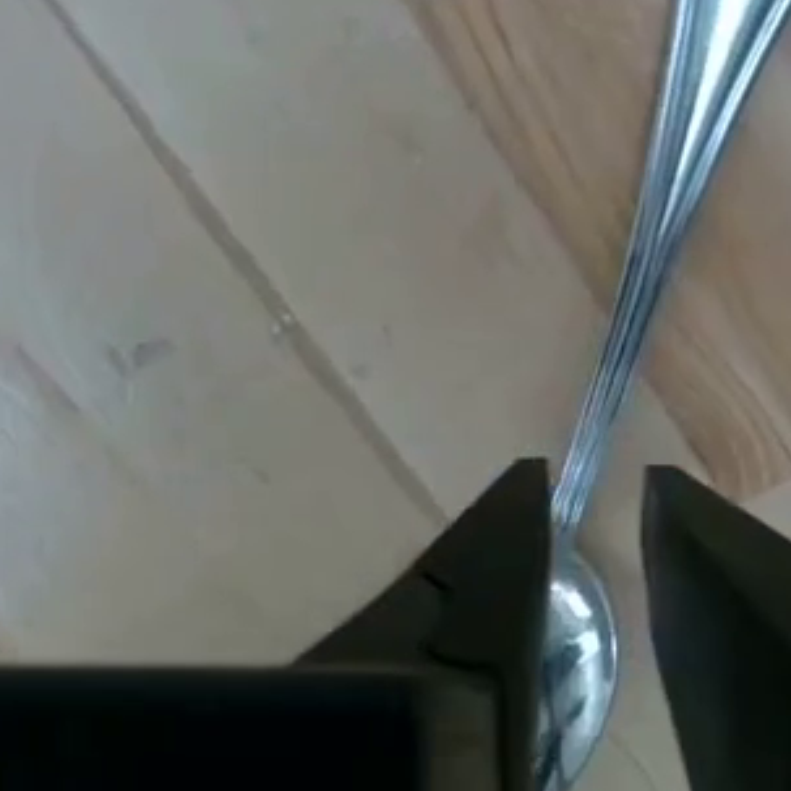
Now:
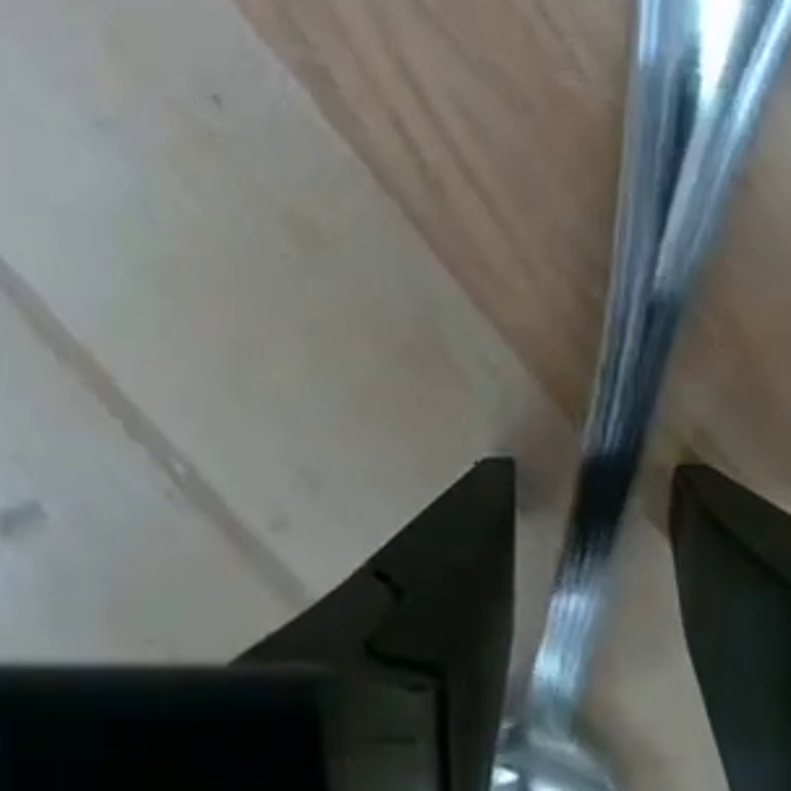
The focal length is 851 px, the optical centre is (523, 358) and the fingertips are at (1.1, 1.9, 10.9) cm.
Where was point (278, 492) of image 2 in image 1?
[362, 342]
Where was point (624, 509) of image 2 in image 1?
[625, 387]
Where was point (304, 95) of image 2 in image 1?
[417, 31]
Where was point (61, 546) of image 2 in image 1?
[184, 380]
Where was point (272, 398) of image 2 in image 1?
[367, 266]
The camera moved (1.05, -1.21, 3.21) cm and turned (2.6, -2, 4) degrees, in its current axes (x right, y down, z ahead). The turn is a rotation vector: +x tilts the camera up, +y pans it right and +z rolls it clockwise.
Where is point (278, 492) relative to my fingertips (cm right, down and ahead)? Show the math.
Same point in image 1: (362, 342)
Lens distortion: small
With the camera's turn undone = (362, 342) rotated by (-2.6, 2, -4) degrees = (393, 391)
Disparity in x = 393 - 278 = 115 px
Pixels from centre = 393 - 523 = -130 px
Depth = (focal length × move right - pixels from centre × move ahead) / disparity = (851 × 1.05 - (-130) × 3.21) / 115 = (893.55 - (-417.3)) / 115 = 1310.85 / 115 = 11.4 cm
Right of the camera = (x - centre x) × depth / focal length = (278 - 523) × 11.4 / 851 = -3.3 cm
Down from the camera = (y - centre y) × depth / focal length = (492 - 358) × 11.4 / 851 = 1.8 cm
From the fingertips = (right, down, depth) - fingertips = (-3.3, 1.8, 11.4) - (1.1, 1.9, 10.9) = (-4.4, -0.1, 0.5) cm
Between the fingers? maybe
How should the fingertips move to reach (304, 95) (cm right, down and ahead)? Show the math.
Same point in image 1: (417, 31)
Lens distortion: small
With the camera's turn undone = (417, 31) rotated by (-2.6, 2, -4) degrees = (428, 83)
Disparity in x = 428 - 304 = 124 px
Pixels from centre = 428 - 523 = -95 px
Depth = (focal length × move right - pixels from centre × move ahead) / disparity = (851 × 1.05 - (-95) × 3.21) / 124 = (893.55 - (-304.95)) / 124 = 1198.5 / 124 = 9.7 cm
Right of the camera = (x - centre x) × depth / focal length = (304 - 523) × 9.7 / 851 = -2.5 cm
Down from the camera = (y - centre y) × depth / focal length = (95 - 358) × 9.7 / 851 = -3.0 cm
From the fingertips = (right, down, depth) - fingertips = (-2.5, -3.0, 9.7) - (1.1, 1.9, 10.9) = (-3.6, -4.9, -1.2) cm
Between the fingers? no
